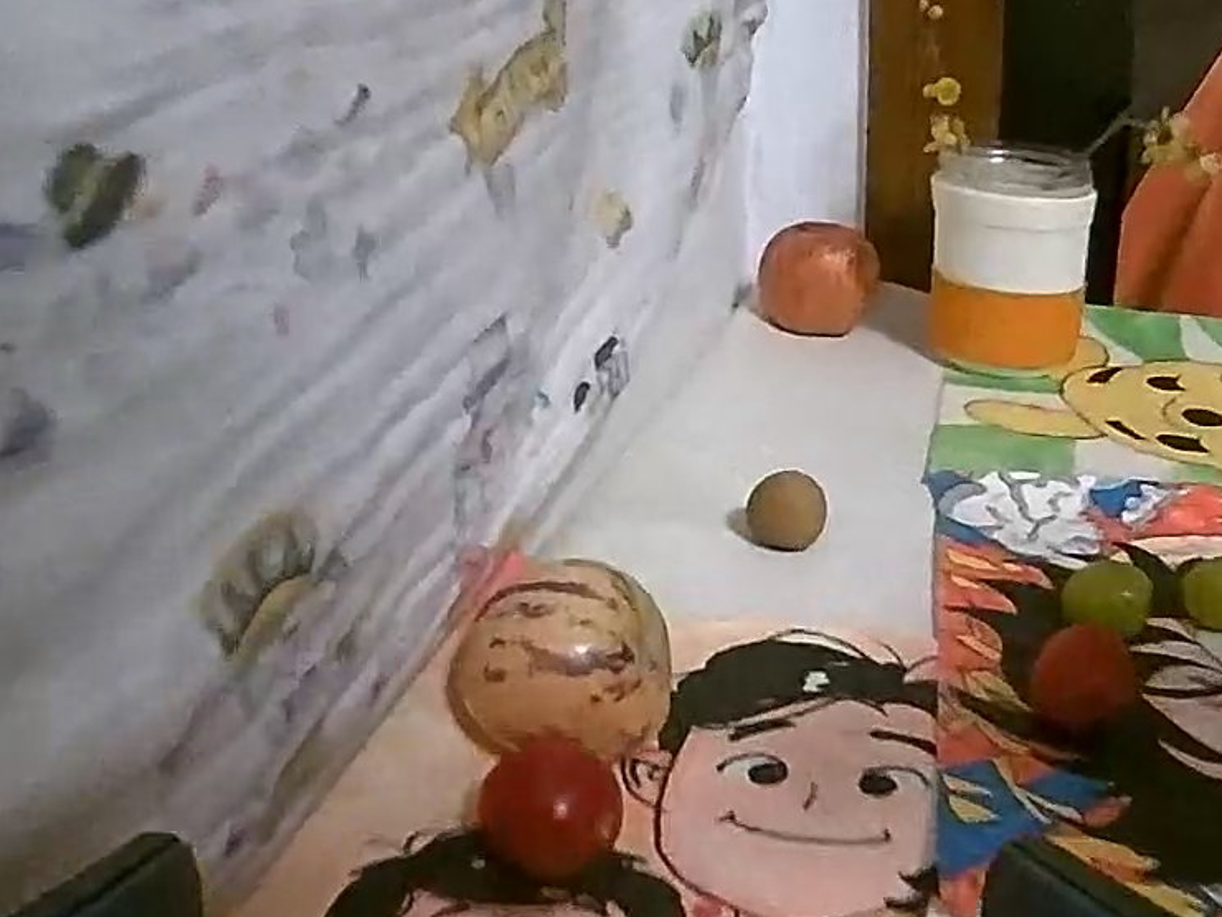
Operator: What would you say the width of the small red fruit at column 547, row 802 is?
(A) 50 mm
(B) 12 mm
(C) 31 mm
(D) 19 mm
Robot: (C) 31 mm
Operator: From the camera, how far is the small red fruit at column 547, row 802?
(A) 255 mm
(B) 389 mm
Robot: (A) 255 mm
